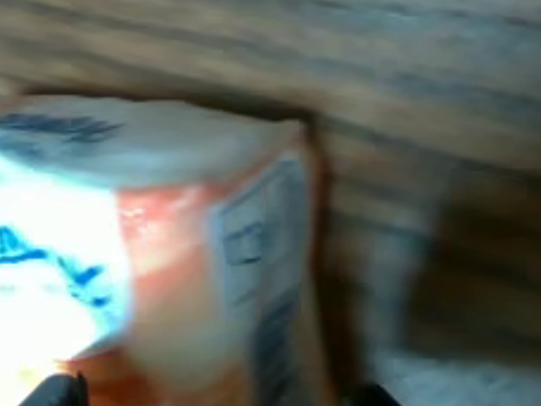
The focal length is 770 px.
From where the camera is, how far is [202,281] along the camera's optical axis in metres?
0.087

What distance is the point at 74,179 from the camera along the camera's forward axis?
3.37 inches

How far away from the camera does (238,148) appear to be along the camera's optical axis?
0.092 metres

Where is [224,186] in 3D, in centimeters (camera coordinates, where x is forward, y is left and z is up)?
(8.6, 0.5, 0.2)

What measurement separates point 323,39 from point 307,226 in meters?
0.025

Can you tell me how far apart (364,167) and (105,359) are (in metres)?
0.039

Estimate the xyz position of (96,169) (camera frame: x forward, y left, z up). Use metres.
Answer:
(0.087, 0.020, 0.004)

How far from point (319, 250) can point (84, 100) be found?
0.039 m

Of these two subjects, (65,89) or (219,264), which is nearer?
(219,264)

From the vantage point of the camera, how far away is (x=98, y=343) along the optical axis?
0.090 metres

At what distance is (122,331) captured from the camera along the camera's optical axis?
0.089m

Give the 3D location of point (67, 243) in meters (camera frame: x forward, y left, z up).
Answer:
(0.087, 0.023, -0.005)

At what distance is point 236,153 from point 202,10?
0.066ft

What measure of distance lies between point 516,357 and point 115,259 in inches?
2.05

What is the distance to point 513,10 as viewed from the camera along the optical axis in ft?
0.272

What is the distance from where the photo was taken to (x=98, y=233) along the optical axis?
0.279 ft

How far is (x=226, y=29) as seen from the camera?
97mm

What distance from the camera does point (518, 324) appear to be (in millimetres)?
99
